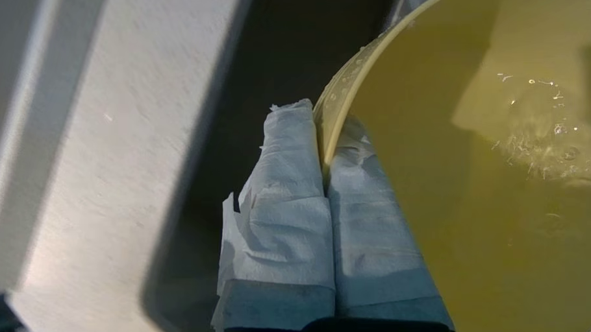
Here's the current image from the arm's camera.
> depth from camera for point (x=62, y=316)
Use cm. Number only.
35.6
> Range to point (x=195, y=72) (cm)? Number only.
30.4
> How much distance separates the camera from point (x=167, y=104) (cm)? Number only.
31.6
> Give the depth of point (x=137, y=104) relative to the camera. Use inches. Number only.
13.1
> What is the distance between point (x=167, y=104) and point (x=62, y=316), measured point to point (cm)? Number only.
20.8
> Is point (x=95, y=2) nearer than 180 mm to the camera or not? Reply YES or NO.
NO.
